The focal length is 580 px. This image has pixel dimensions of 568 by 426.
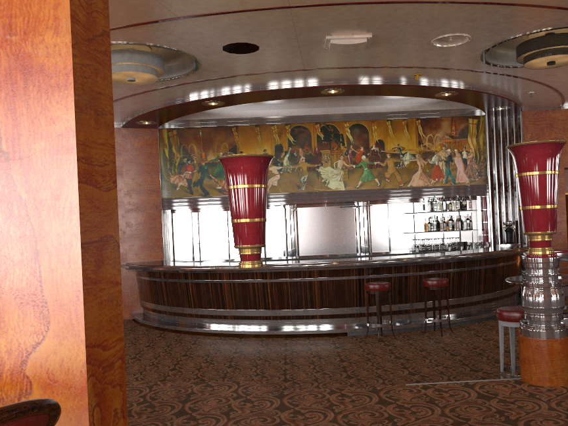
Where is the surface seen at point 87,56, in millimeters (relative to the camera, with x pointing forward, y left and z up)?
(1759, 582, 463)

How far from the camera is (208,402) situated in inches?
151

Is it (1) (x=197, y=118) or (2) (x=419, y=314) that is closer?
(2) (x=419, y=314)

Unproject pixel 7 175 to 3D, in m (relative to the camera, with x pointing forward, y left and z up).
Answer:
(1.69, 0.79, 0.11)

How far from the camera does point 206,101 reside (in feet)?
29.7

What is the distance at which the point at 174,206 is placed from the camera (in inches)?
439

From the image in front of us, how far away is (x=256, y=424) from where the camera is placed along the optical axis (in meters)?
3.34

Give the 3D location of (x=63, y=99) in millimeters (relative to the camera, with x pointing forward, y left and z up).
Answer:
(1668, 619, 318)

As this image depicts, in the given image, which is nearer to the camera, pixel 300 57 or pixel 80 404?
pixel 80 404

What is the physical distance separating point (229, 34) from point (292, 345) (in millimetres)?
3930

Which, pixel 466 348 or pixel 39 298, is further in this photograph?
pixel 466 348

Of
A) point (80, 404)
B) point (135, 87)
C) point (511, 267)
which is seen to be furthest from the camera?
point (511, 267)

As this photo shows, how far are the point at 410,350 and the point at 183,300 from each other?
3802 mm

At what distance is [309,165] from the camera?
11180 mm

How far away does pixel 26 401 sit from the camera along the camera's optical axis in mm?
1122

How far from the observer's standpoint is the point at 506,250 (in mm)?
9085

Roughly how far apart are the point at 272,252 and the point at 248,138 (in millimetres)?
2235

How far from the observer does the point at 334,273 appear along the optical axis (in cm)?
818

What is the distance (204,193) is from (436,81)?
15.9ft

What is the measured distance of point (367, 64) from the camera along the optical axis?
755 cm

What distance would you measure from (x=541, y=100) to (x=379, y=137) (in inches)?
115

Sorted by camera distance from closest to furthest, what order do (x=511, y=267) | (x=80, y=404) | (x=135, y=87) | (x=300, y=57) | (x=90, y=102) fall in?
(x=80, y=404) < (x=90, y=102) < (x=300, y=57) < (x=135, y=87) < (x=511, y=267)

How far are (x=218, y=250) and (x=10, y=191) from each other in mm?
9712
